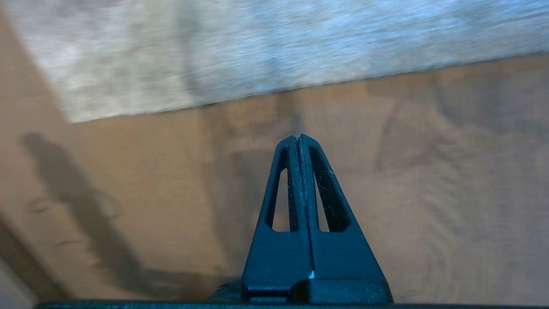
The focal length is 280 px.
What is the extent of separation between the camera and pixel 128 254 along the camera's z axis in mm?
581

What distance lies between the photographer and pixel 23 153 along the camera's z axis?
0.52 metres

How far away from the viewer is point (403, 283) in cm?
37.9

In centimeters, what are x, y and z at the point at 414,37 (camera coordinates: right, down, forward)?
(11.9, -10.2, 23.5)

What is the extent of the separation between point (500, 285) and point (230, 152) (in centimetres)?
37.0

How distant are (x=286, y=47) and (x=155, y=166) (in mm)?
280

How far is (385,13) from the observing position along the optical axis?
233 millimetres

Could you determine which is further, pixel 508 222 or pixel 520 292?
pixel 520 292

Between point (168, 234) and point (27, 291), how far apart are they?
50.2 centimetres

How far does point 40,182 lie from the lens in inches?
21.74

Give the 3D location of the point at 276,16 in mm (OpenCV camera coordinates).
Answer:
(1, -133, 261)

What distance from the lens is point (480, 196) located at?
0.29 m

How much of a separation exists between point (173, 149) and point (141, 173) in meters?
0.09

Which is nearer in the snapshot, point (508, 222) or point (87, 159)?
point (508, 222)

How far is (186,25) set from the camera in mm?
292

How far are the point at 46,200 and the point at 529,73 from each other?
79.2 centimetres

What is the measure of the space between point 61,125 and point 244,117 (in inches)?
13.00

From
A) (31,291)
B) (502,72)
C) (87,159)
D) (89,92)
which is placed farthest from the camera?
(31,291)

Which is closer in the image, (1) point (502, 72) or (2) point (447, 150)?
(1) point (502, 72)

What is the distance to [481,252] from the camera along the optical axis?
0.32 metres

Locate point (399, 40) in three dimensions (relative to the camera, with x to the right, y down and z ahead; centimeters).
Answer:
(10.8, -10.1, 23.9)

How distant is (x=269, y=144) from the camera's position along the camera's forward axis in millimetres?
344

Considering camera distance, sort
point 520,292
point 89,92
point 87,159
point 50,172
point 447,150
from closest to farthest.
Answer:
point 447,150 → point 520,292 → point 89,92 → point 87,159 → point 50,172
